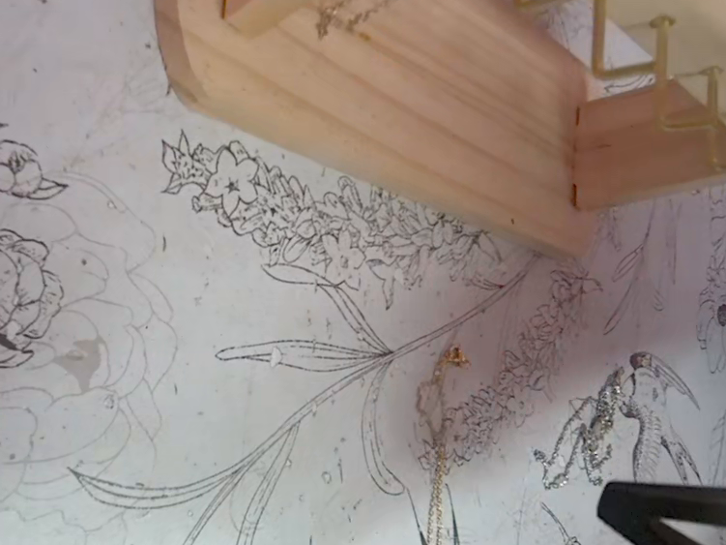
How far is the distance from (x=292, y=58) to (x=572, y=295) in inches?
8.47

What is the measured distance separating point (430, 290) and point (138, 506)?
0.15m

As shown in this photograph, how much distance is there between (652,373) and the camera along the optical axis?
439 mm

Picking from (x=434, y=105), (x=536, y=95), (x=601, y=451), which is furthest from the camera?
(x=601, y=451)

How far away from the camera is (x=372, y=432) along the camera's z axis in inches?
9.87

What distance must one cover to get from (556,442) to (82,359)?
25.9cm

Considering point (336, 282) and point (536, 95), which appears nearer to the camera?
point (336, 282)

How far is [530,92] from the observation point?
32.2 cm

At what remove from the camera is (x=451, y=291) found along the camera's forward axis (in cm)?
29.2

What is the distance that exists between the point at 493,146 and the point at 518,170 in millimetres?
21

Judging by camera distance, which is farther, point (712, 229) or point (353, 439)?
point (712, 229)

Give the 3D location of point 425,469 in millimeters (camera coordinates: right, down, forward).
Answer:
(23, 76, 273)

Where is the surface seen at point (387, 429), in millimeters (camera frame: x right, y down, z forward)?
(7, 58, 257)

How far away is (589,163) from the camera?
0.35 metres

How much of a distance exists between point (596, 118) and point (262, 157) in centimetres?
19.4

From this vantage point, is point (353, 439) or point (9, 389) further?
point (353, 439)

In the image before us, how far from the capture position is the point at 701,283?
1.648 feet

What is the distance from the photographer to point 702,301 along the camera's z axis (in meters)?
0.50

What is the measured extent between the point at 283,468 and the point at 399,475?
0.201ft

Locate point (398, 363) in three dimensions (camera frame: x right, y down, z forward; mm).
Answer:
(12, 34, 264)

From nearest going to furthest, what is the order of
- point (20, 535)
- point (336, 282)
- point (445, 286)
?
1. point (20, 535)
2. point (336, 282)
3. point (445, 286)

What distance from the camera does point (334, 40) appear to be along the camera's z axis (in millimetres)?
229

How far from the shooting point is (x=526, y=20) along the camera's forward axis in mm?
326
